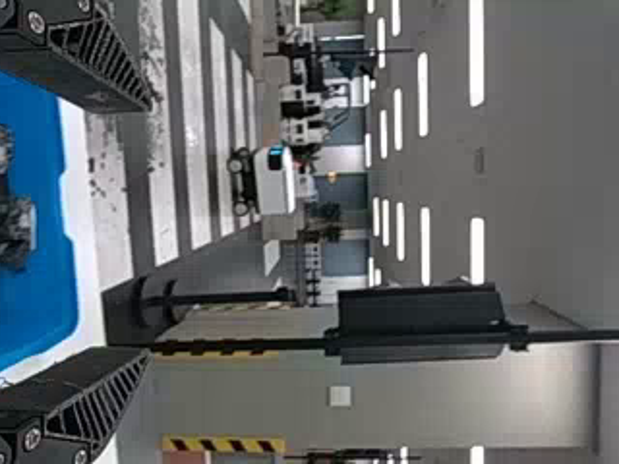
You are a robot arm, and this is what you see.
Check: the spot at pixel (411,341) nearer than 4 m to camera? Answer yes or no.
Yes
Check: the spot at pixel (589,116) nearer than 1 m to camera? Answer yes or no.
No
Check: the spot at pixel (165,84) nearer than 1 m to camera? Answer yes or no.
No
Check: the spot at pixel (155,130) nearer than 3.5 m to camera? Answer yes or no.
Yes
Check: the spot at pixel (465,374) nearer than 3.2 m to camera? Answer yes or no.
Yes
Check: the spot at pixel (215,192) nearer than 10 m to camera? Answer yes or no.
Yes
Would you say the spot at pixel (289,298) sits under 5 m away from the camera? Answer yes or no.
Yes
